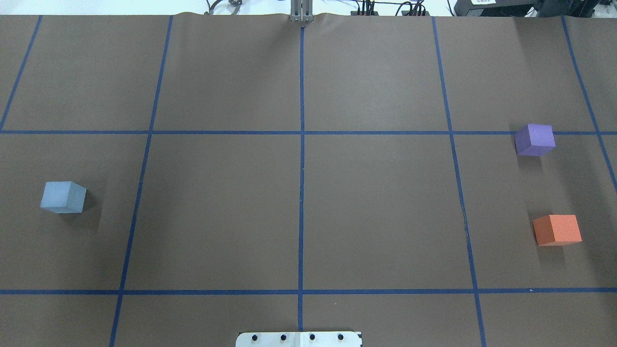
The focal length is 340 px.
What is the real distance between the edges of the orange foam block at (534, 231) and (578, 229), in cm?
8.5
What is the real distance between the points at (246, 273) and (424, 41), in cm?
83.3
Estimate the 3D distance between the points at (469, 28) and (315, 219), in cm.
75.9
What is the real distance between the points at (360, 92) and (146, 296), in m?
0.738
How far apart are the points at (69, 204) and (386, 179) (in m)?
0.752
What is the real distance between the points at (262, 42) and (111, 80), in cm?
44.2
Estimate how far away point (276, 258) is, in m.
0.786
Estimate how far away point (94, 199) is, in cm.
82.4
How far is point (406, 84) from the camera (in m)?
0.963
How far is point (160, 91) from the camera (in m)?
0.938
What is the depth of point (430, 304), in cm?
75.4
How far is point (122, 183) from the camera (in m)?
0.846
